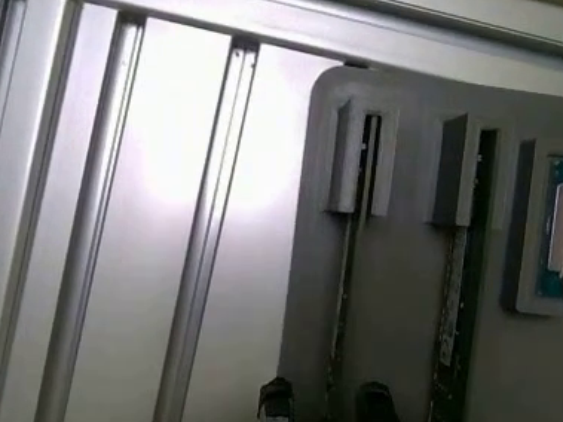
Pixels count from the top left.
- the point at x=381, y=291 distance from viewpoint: 19.7cm
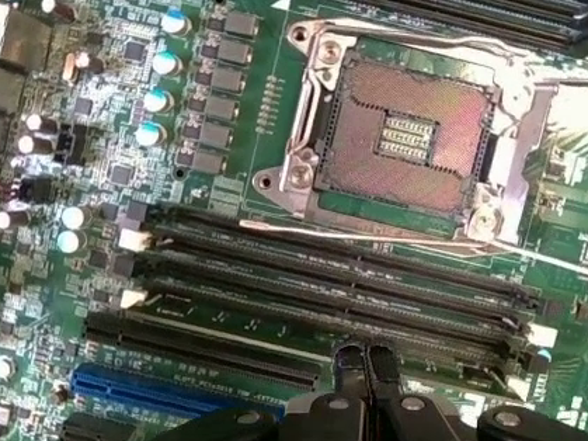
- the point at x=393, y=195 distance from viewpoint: 20.2cm
